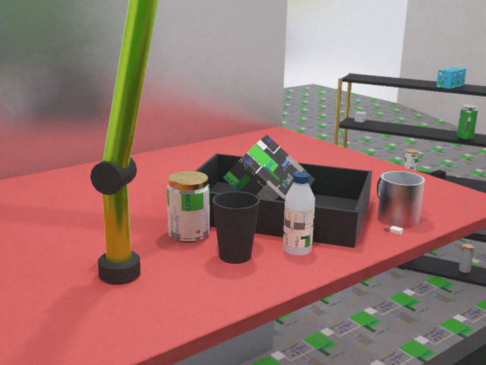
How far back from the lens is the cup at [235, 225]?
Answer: 42.3 in.
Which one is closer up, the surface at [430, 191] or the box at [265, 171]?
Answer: The box at [265, 171].
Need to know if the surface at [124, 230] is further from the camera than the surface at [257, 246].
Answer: No.
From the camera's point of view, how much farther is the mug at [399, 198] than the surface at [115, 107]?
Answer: 12.4 in.
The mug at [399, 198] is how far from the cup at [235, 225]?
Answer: 15.1 in.
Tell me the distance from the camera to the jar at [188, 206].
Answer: 45.6 in.
